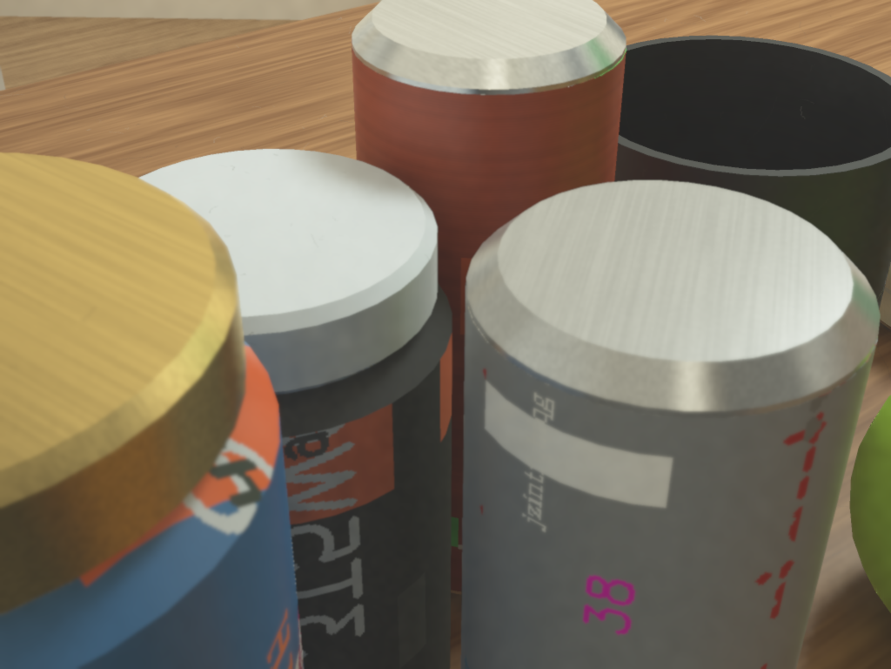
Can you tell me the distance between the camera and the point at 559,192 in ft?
0.741

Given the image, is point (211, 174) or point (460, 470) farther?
point (460, 470)

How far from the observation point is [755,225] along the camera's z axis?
162mm

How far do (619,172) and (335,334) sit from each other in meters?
0.120

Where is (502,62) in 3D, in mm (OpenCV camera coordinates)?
(10, -48, 212)

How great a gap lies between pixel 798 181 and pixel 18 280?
19.1 centimetres

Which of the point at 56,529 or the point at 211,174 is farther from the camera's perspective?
the point at 211,174

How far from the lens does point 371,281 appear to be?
188 millimetres

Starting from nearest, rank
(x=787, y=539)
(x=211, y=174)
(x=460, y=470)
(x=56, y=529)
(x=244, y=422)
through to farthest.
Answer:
1. (x=56, y=529)
2. (x=244, y=422)
3. (x=787, y=539)
4. (x=211, y=174)
5. (x=460, y=470)

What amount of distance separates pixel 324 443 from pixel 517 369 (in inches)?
2.21

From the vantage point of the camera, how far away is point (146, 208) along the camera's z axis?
135 mm

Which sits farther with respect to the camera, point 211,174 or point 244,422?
point 211,174

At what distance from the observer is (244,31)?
2.432 meters

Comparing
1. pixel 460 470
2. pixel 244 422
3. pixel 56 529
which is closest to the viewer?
pixel 56 529

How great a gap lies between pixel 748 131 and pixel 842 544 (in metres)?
0.121

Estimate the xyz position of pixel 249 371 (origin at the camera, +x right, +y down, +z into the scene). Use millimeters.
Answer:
(-23, 4, 140)

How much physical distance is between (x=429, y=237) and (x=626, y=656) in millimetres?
77

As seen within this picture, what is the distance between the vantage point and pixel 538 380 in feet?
0.465

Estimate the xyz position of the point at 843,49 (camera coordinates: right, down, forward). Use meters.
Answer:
(0.192, -0.138, 0.581)

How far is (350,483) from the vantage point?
19.8 centimetres

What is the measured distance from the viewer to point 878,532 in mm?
253

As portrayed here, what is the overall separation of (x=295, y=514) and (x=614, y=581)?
0.212ft

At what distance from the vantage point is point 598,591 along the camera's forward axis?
154 mm
